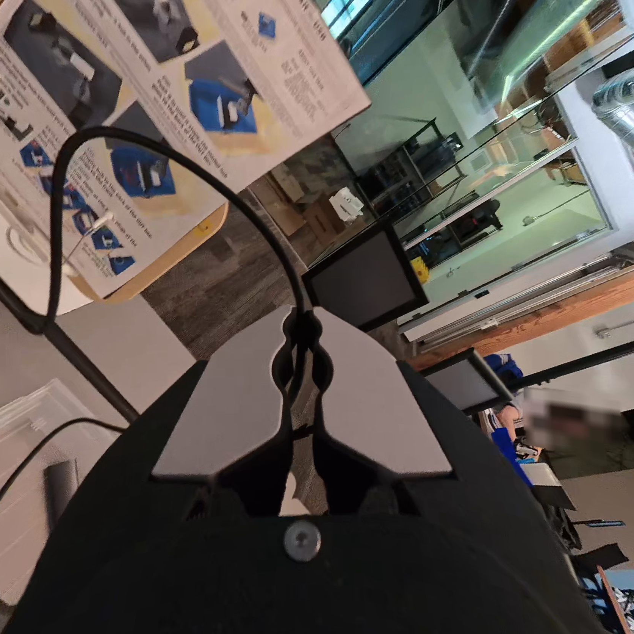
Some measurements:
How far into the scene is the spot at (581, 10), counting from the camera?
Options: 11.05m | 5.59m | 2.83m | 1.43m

2.83m

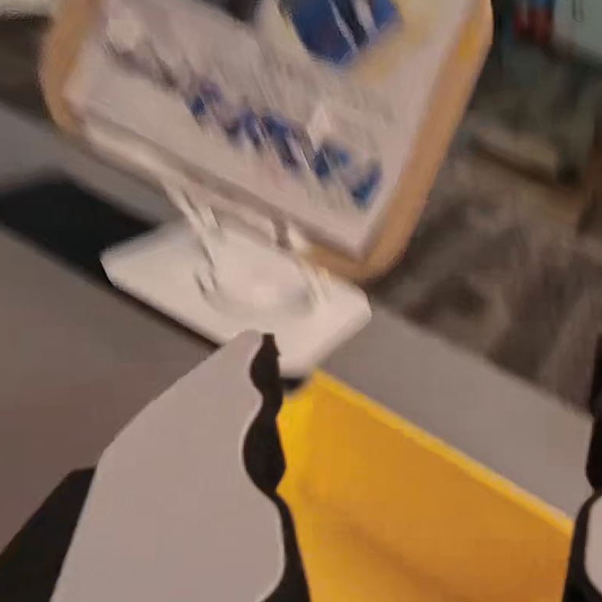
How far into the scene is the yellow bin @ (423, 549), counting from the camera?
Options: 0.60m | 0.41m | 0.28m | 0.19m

0.41m

